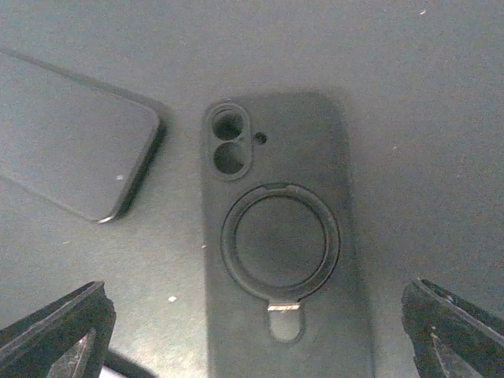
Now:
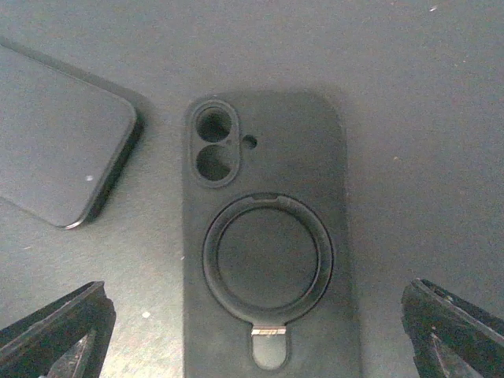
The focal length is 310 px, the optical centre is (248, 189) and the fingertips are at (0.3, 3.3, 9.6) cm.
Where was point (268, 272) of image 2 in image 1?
[281, 254]
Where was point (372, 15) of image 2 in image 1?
[368, 20]
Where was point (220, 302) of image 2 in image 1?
[239, 283]
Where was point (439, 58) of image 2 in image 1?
[433, 58]
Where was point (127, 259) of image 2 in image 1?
[155, 249]
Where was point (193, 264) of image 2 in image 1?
[213, 251]
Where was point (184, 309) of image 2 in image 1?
[207, 291]
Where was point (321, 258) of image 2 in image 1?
[329, 240]
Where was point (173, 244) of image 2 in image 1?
[195, 234]
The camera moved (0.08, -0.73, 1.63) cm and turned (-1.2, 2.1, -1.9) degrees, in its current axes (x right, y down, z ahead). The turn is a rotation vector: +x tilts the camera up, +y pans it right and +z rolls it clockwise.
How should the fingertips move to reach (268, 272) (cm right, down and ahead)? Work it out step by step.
Same point in image 1: (281, 254)
Lens distortion: small
With the camera's turn undone = (281, 254) rotated by (1.2, -2.1, 1.9) degrees = (267, 248)
Parallax in y = 248 − 272 = -24 px
Pixels from centre = 248 − 189 = 59 px
Depth = (focal length × move down − pixels from centre × move ahead) ÷ parallax = (310 × (-0.73) − 59 × 1.63) ÷ (-24) = (-226.3 − 96.17) ÷ (-24) = -322.47 ÷ (-24) = 13.4 cm
Right of the camera = (x − centre x) × depth ÷ focal length = (268 − 248) × 13.4 ÷ 310 = 0.9 cm
Down from the camera = (y − centre y) × depth ÷ focal length = (272 − 189) × 13.4 ÷ 310 = 3.6 cm
Offset = (right, down, depth) − fingertips = (0.9, 3.6, 13.4) − (0.3, 3.3, 9.6) = (0.6, 0.3, 3.8) cm
If I closed now, would that point be between the fingertips? no
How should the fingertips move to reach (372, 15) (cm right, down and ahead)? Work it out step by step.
Same point in image 1: (368, 20)
Lens distortion: small
With the camera's turn undone = (368, 20) rotated by (1.2, -2.1, 1.9) degrees = (362, 18)
Parallax in x = 362 − 372 = -10 px
Pixels from centre = 362 − 248 = 114 px
Depth = (focal length × move right − pixels from centre × move ahead) ÷ parallax = (310 × 0.08 − 114 × 1.63) ÷ (-10) = (24.8 − 185.82) ÷ (-10) = -161.02 ÷ (-10) = 16.1 cm
Right of the camera ≈ 6.5 cm
Down from the camera ≈ -9.2 cm
Offset = (right, down, depth) − fingertips = (6.5, -9.2, 16.1) − (0.3, 3.3, 9.6) = (6.2, -12.5, 6.5) cm
If I closed now, would that point be between the fingertips? no
